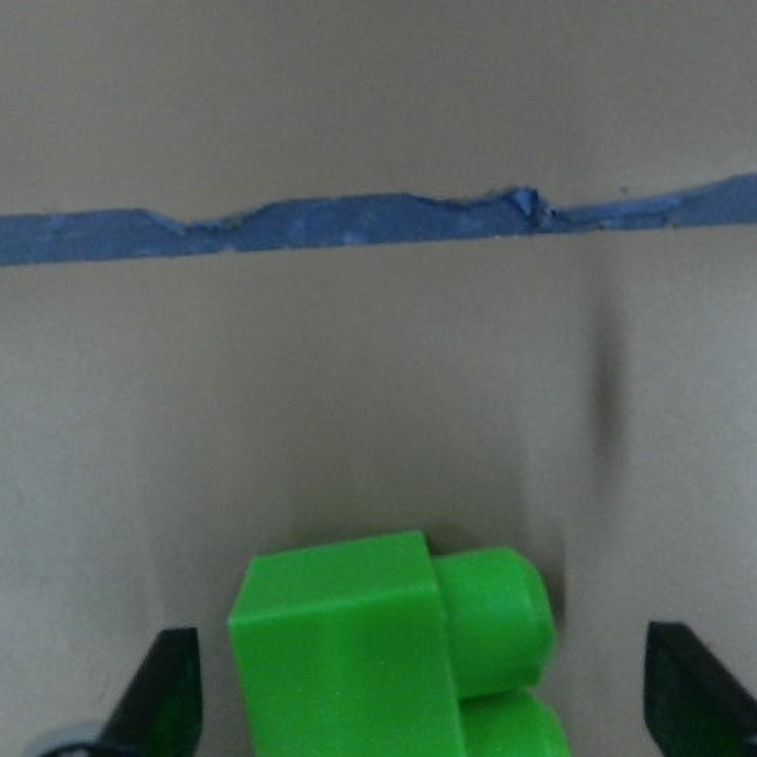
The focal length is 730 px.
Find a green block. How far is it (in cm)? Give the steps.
Pixel: (363, 639)
Edge pixels: (234, 644), (552, 644)
Apparent size = 552 - 234 = 318 px
Physical size: about 5.9 cm
Depth = focal length * physical size / apparent size = 730 * 5.9 / 318 = 13.5 cm
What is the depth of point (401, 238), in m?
0.153
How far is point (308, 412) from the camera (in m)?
0.157
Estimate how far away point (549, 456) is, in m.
0.159
